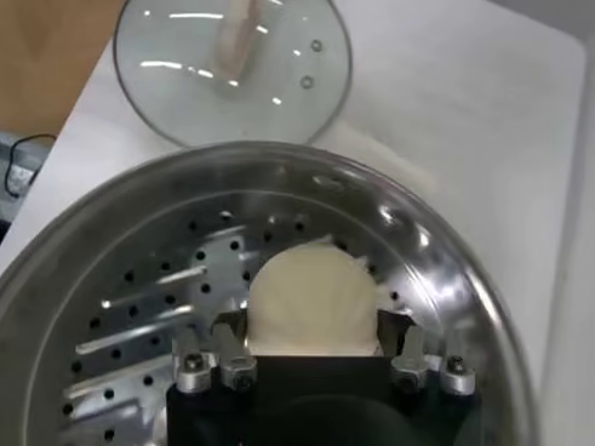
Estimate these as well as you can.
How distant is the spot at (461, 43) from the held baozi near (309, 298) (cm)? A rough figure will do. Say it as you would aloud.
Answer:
Forty-nine centimetres
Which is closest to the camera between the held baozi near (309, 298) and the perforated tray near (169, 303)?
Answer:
The held baozi
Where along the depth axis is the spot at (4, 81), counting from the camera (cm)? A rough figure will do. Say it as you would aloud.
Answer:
One hundred nineteen centimetres
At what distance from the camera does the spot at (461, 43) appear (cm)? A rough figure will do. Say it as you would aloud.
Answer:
Fifty-six centimetres
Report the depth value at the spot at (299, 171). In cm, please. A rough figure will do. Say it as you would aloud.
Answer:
Twenty-six centimetres
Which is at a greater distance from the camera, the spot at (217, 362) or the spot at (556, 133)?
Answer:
The spot at (556, 133)
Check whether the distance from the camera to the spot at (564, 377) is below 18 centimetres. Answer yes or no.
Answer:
No
